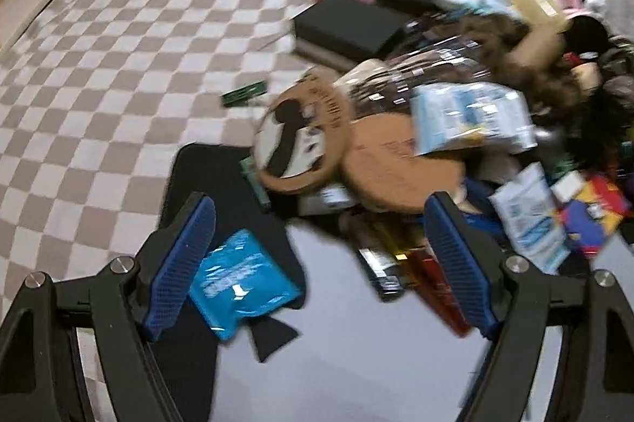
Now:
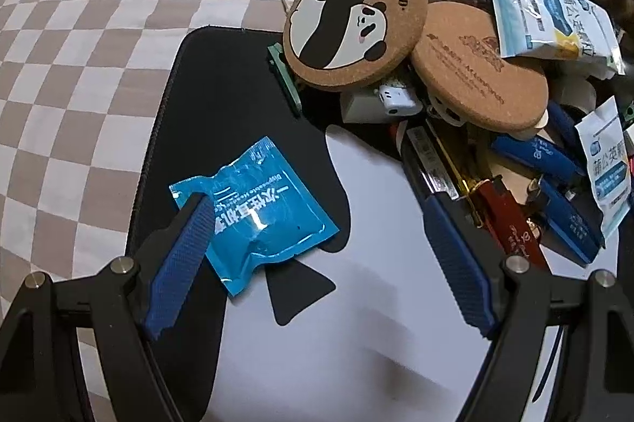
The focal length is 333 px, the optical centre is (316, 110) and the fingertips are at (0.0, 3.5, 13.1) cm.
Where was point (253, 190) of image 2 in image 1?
[235, 266]
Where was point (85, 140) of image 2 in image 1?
[103, 230]
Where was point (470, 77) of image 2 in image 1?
[389, 175]
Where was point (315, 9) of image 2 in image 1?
[274, 131]
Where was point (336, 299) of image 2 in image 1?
[302, 342]
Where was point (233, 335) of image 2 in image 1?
[224, 371]
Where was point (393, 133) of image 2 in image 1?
[338, 221]
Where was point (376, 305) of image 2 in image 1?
[334, 346]
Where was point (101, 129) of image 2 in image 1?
[116, 223]
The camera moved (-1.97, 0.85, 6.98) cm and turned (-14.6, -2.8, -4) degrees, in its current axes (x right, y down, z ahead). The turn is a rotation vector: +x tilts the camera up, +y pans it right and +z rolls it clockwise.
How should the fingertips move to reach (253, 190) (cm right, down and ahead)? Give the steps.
In image 1: (235, 266)
Lens distortion: too large to triangulate
Depth ≈ 16.7 cm
Right of the camera ≈ -3.2 cm
Down from the camera ≈ 4.2 cm
From the fingertips = (right, down, depth) - fingertips = (-3.2, 4.2, 16.7) - (0.0, 3.5, 13.1) = (-3.2, 0.7, 3.6) cm
Would the fingertips close on that exact spot? no
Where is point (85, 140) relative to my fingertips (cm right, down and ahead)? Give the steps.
In image 1: (103, 230)
Lens distortion: too large to triangulate
Depth ≈ 18.3 cm
Right of the camera ≈ -15.4 cm
Down from the camera ≈ 2.0 cm
From the fingertips = (right, down, depth) - fingertips = (-15.4, 2.0, 18.3) - (0.0, 3.5, 13.1) = (-15.4, -1.5, 5.2) cm
Would the fingertips close on that exact spot? no
